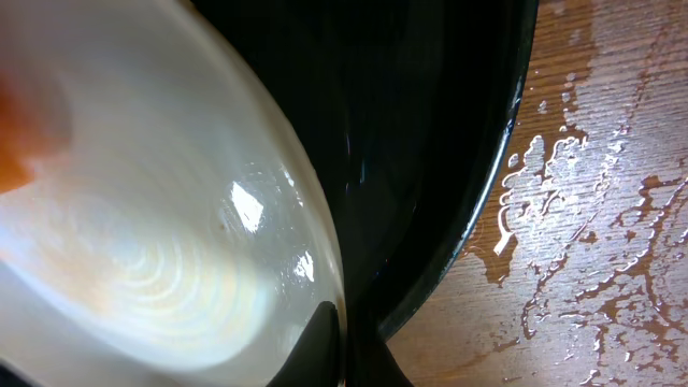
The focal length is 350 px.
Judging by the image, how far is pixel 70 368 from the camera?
0.155 m

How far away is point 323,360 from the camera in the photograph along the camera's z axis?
6.4 centimetres

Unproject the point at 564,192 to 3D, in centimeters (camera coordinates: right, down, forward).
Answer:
(8.8, 0.0, 13.5)

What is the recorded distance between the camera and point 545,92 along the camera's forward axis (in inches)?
4.64

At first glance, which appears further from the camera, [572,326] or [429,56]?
[572,326]

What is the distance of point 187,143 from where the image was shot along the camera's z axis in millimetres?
120

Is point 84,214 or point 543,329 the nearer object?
point 84,214

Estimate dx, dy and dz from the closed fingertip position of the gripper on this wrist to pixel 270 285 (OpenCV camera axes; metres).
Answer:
(-0.024, -0.002, 0.027)

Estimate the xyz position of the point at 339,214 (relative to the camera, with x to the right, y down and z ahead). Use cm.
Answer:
(-0.1, 0.9, 14.3)

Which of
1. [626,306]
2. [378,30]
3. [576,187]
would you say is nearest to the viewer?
[378,30]

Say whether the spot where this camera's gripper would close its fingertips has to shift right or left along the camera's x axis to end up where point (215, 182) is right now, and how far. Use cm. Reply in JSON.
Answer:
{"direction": "left", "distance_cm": 4.3}

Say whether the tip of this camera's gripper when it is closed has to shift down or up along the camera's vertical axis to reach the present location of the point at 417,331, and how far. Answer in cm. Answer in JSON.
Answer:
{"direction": "down", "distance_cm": 3.5}

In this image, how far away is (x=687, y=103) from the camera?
0.118 m

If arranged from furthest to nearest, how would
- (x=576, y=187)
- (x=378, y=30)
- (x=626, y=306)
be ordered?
(x=626, y=306), (x=576, y=187), (x=378, y=30)

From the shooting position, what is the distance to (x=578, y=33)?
4.28 inches

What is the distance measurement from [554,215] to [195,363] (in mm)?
160

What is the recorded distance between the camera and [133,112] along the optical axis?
4.78 inches

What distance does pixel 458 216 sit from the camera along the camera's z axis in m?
0.120

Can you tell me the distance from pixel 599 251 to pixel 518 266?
0.033 m

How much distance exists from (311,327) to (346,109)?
0.075m

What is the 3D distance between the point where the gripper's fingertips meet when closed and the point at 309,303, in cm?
2.3

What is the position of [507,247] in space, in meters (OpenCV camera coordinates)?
(0.071, 0.024, 0.149)

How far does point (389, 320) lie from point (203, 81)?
11.8 cm

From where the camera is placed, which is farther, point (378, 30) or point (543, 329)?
point (543, 329)

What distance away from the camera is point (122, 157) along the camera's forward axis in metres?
0.129

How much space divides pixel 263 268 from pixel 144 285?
0.060 metres

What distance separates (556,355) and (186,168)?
0.200 metres
